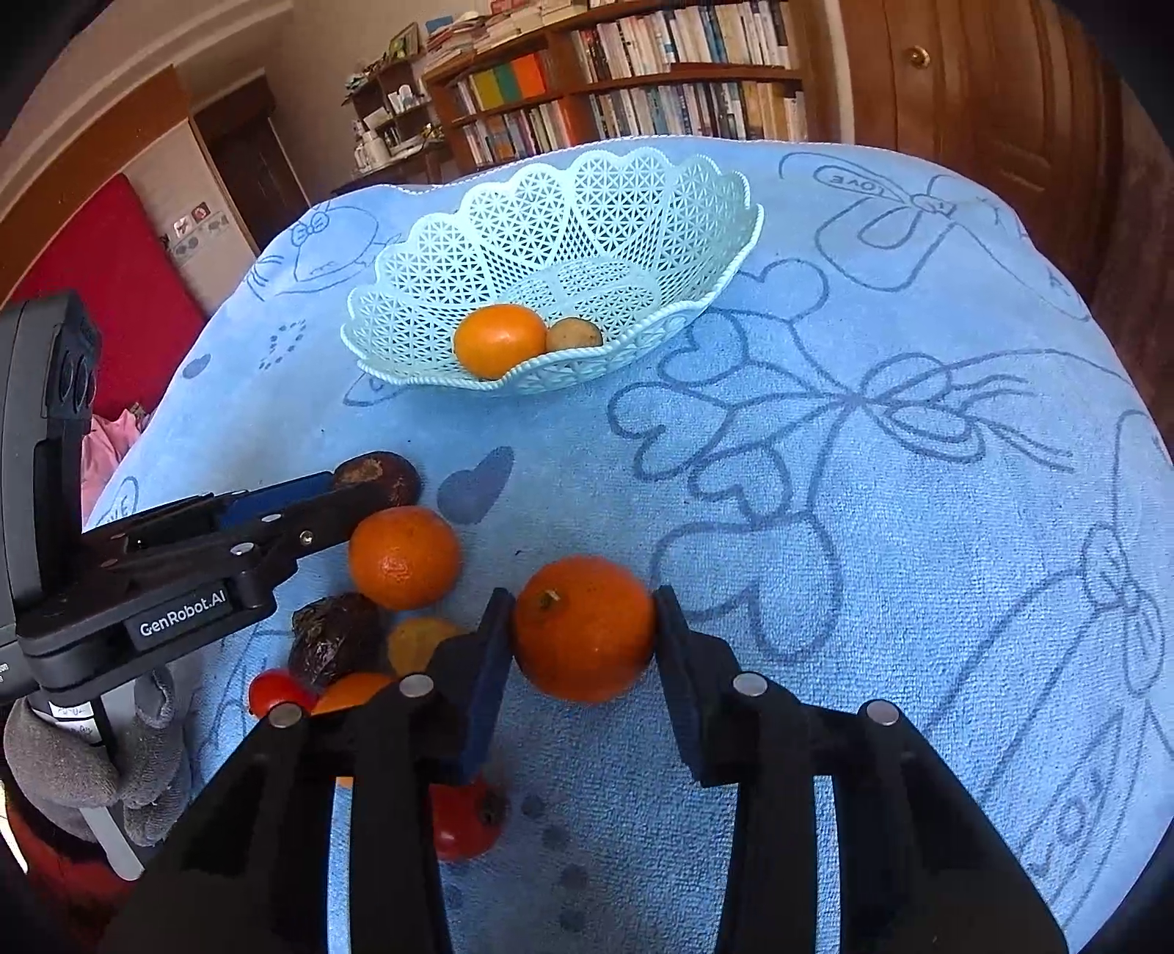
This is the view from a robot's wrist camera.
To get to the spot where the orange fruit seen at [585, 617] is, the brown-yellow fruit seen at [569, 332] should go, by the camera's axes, 7mm to the right, 97mm down and 88mm back.
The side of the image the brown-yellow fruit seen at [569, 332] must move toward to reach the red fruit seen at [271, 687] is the left.
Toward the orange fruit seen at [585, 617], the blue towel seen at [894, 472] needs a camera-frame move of 112mm to the left, 35mm down and 34mm back.
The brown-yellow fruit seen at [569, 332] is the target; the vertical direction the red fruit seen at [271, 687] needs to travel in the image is up.
